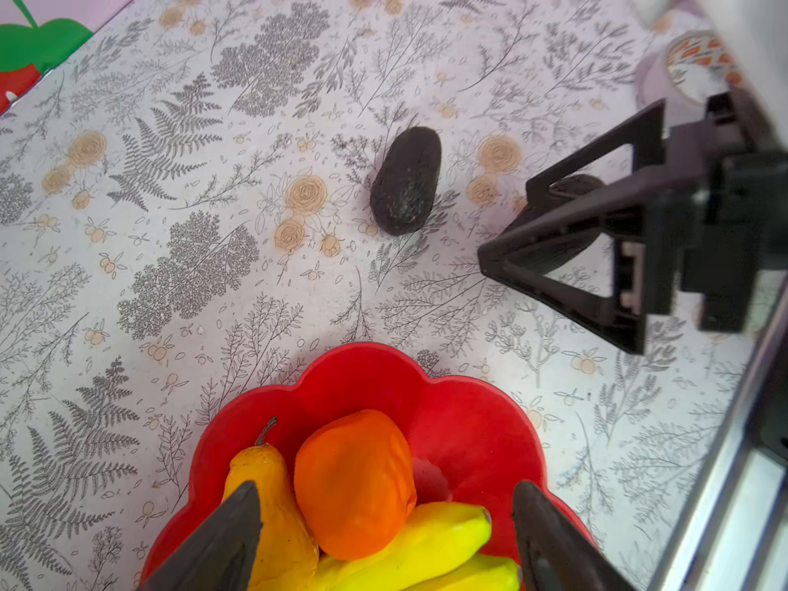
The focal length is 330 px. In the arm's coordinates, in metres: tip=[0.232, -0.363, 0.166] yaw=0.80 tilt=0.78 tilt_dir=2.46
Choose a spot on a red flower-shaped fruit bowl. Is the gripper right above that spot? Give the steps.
Red flower-shaped fruit bowl: at (466, 427)
Going straight down, the gripper lands at: (404, 455)
Error right in the picture ≈ 0.041 m
Error up in the picture ≈ 0.014 m
Picture right, in the arm's axes = (cos(yaw), sin(yaw)) = (cos(0.80), sin(0.80)) = (0.697, 0.717)
Picture up, in the arm's axes = (-sin(yaw), cos(yaw)) = (-0.717, 0.697)
Move = error right * picture right + error up * picture up = 0.041 * (0.697, 0.717) + 0.014 * (-0.717, 0.697) = (0.019, 0.039) m
Target = tip + move = (0.232, -0.363) + (0.019, 0.039) = (0.251, -0.324) m
Length of the move = sqrt(0.019^2 + 0.039^2) = 0.043 m
Lined up (within 0.02 m)? 0.043 >= 0.02, so no
